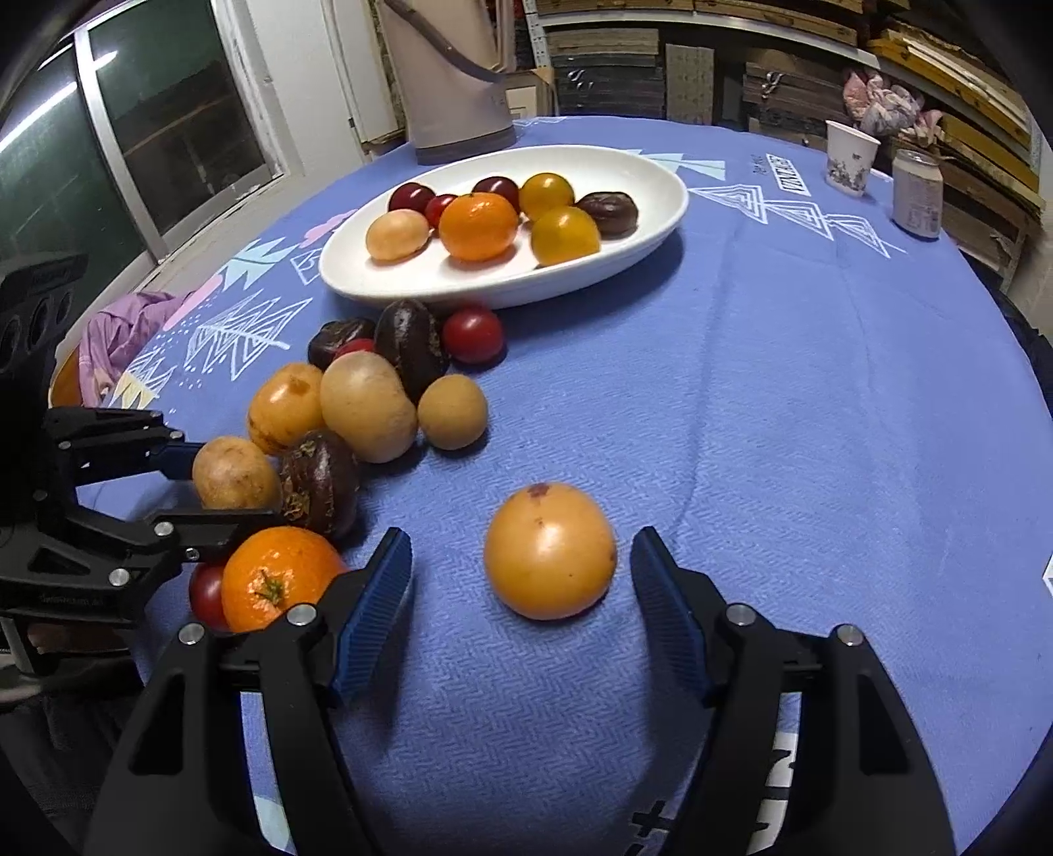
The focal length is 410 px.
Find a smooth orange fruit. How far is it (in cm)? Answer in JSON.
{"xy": [550, 554], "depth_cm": 10.1}
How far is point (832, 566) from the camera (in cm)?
10.1
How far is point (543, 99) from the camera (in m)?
1.048
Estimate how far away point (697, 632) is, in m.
0.069
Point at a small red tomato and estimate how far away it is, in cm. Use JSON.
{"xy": [473, 337], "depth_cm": 17.3}
